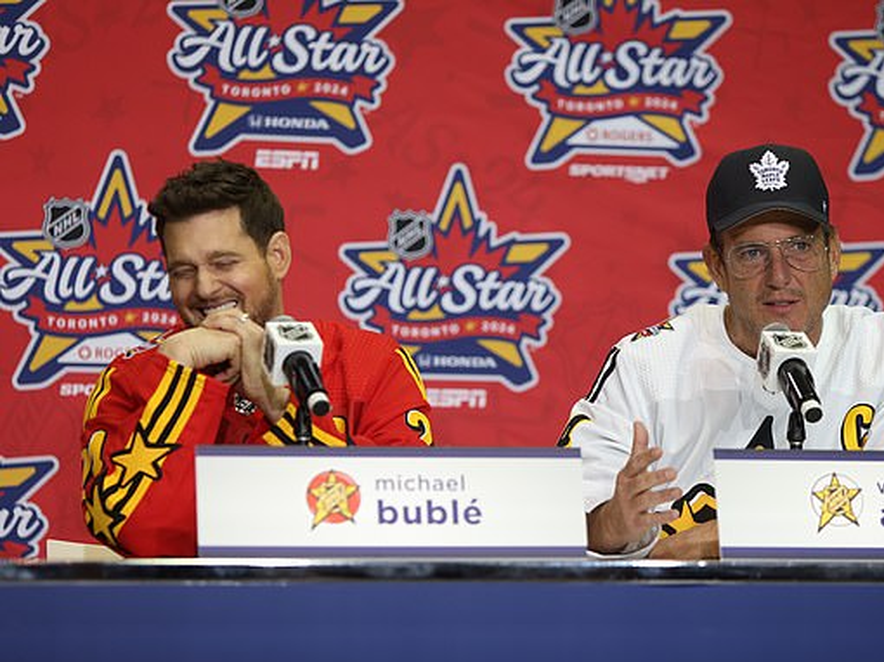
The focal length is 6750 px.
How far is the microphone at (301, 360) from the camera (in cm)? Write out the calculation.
Opposite edges: (289, 317), (300, 407)
Actual size across the view ≈ 11.4 cm
Size in pixels = √((300 - 289)² + (407 - 317)²) = 91 px
Distance = focal length · actual size / size in pixels = 6750 · 11.4 / 91 = 845.6 cm
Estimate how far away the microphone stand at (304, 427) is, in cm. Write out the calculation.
Opposite edges: (303, 404), (303, 445)
Actual size across the view ≈ 5.2 cm
Size in pixels = 445 - 404 = 41 px
Distance = focal length · actual size / size in pixels = 6750 · 5.2 / 41 = 856.1 cm
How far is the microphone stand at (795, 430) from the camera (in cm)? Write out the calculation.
Opposite edges: (796, 411), (796, 450)
Actual size across the view ≈ 5.0 cm
Size in pixels = 450 - 411 = 39 px
Distance = focal length · actual size / size in pixels = 6750 · 5.0 / 39 = 865.4 cm
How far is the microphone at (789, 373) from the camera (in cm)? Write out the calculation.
Opposite edges: (796, 331), (807, 422)
Actual size across the view ≈ 11.7 cm
Size in pixels = √((807 - 796)² + (422 - 331)²) = 92 px
Distance = focal length · actual size / size in pixels = 6750 · 11.7 / 92 = 858.4 cm
